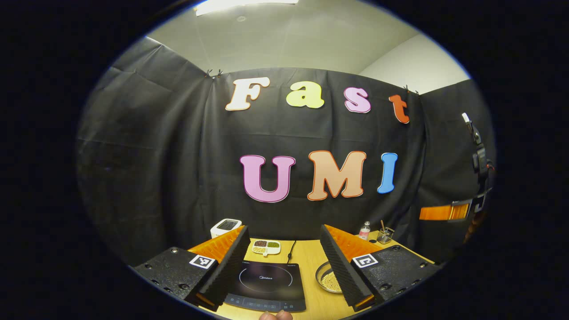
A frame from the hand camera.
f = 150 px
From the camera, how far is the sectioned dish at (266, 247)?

66.0 cm

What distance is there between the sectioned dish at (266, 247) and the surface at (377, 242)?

70.0 cm

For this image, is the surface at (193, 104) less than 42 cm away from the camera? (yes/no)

No

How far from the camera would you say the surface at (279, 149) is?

77.3 cm

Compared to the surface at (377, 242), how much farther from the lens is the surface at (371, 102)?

11.6 cm

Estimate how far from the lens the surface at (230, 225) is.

65.9 cm

